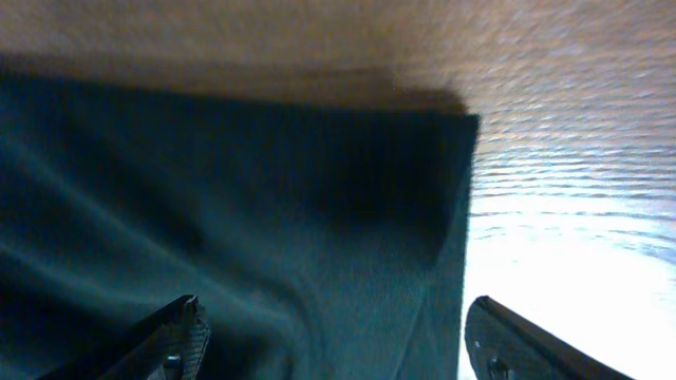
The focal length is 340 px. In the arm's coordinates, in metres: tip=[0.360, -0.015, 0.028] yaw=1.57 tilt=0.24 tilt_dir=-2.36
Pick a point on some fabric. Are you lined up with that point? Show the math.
Fabric: at (280, 210)
Going straight down, the gripper lands at: (351, 254)
Offset right in the picture ~ -0.027 m
Offset up in the picture ~ 0.016 m
Picture right, in the arm's axes = (cos(yaw), sin(yaw)) = (cos(1.57), sin(1.57)) = (0.001, 1.000)
Picture up, in the arm's axes = (-sin(yaw), cos(yaw)) = (-1.000, 0.001)
Move = offset right * picture right + offset up * picture up = -0.027 * (0.001, 1.000) + 0.016 * (-1.000, 0.001) = (-0.016, -0.027) m
Target = tip + move = (0.360, -0.015) + (-0.016, -0.027) = (0.344, -0.042) m
Length of the move = sqrt((-0.016)**2 + (-0.027)**2) = 0.031 m
Lined up (within 0.02 m)? 0.031 >= 0.02, so no
